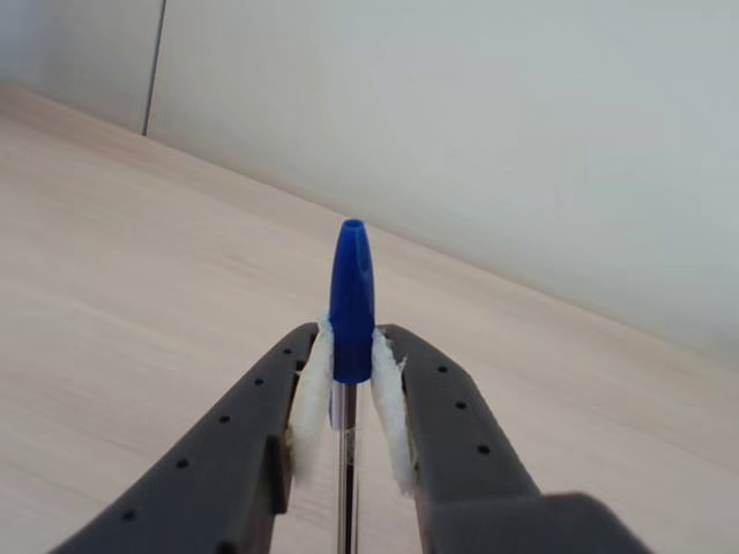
Looking at this photo, what's the depth of the spot at pixel (x=350, y=322) (cm)? Tell me briefly. Close to 10.9cm.
Looking at this photo, what's the depth of the spot at pixel (x=209, y=470) (cm)? Answer in a sentence. I'd say 6.3cm.
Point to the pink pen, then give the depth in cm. This photo doesn't show any pink pen.
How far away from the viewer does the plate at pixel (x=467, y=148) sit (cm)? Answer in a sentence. No plate in view, so I can't say.
Please tell me the depth of the blue pen at pixel (x=350, y=301) as seen from the camera. I need it in cm. Tell me briefly. Depth: 10.7cm.
